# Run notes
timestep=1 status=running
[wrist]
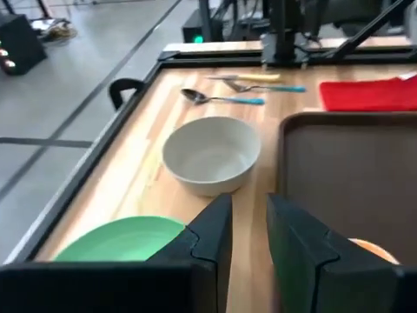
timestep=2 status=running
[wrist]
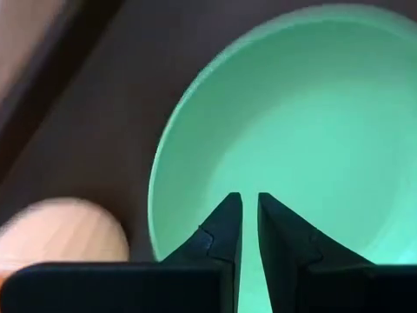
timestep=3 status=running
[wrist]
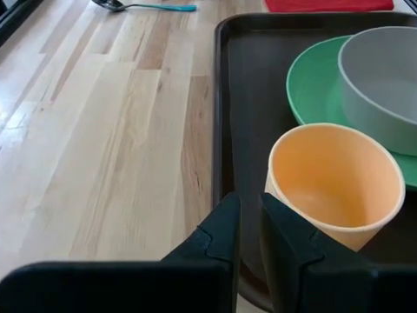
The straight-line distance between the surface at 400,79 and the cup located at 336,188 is 0.21 m.
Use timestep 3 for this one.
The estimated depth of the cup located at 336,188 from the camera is 0.24 m.
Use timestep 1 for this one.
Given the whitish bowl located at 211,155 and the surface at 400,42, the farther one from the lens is the surface at 400,42.
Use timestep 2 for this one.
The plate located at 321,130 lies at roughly 0.22 m from the camera.
